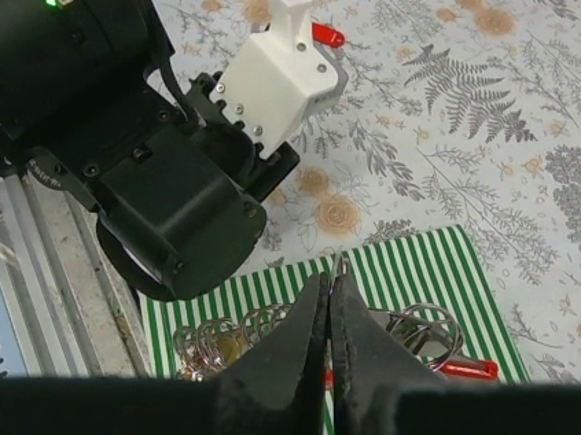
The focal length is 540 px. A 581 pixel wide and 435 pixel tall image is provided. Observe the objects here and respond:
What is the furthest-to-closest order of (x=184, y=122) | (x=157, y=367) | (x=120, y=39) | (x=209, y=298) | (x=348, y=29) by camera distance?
(x=348, y=29)
(x=209, y=298)
(x=157, y=367)
(x=184, y=122)
(x=120, y=39)

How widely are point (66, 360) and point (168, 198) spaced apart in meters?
0.27

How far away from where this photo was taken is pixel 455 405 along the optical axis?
33 millimetres

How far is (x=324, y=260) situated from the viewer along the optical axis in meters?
0.46

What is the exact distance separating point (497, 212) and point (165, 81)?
34.1 cm

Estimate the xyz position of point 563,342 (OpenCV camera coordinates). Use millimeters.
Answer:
(229, 105, 432)

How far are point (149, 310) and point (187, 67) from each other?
25.7 centimetres

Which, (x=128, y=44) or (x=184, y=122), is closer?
(x=128, y=44)

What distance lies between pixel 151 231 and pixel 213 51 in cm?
39.6

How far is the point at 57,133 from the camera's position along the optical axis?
225mm

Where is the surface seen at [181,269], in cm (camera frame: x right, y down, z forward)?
(-4.4, 2.2, 22.7)

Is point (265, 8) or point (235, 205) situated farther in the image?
point (265, 8)

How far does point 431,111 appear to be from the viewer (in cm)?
53.7

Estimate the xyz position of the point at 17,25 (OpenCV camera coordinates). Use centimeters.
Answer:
(-9.2, -6.5, 18.7)

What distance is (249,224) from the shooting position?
0.803 feet

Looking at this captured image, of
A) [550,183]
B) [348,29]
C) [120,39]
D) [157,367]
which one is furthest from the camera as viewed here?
[348,29]

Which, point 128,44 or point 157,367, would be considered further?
point 157,367

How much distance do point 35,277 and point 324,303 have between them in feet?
1.31

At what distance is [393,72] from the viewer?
0.56 metres

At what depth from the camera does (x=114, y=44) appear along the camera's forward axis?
0.21 m

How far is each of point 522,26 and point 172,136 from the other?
0.51 m

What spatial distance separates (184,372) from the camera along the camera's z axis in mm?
414

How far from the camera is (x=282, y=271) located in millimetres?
454
